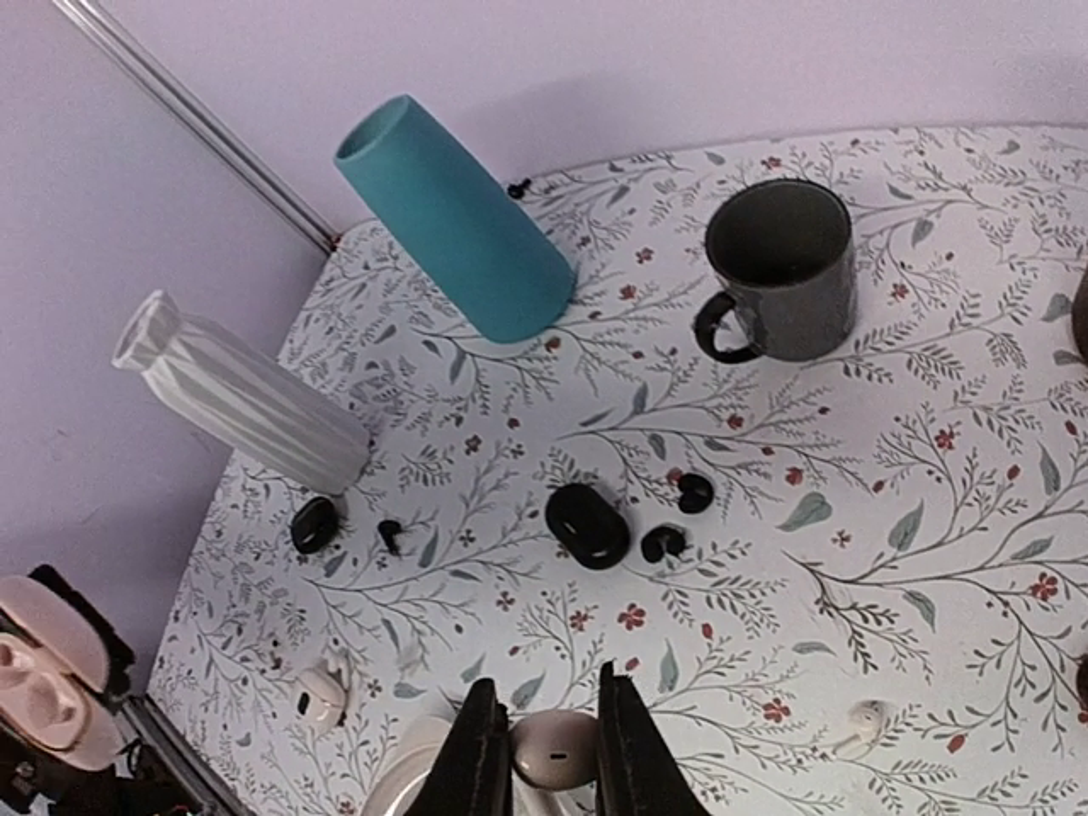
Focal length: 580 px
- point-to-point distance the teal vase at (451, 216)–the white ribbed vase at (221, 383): 0.21 meters
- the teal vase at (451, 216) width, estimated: 0.08 meters
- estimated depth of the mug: 0.35 meters
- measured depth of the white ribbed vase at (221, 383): 0.40 meters
